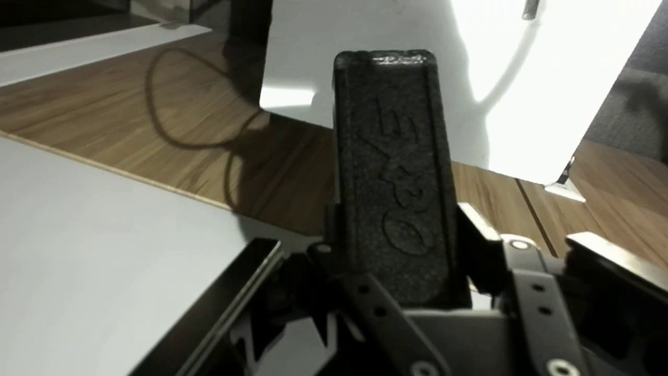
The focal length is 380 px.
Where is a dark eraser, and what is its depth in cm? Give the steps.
Position in the image: (393, 136)
Endpoints: (337, 187), (451, 172)
Size in the image = √((451 - 337)² + (187 - 172)²) = 115 px
Physical size ≈ 4.7 cm
Depth = focal length × physical size / size in the image = 380 × 4.7 / 115 = 15.5 cm
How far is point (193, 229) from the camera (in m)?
0.48
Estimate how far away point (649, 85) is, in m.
1.11
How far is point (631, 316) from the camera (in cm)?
10.1
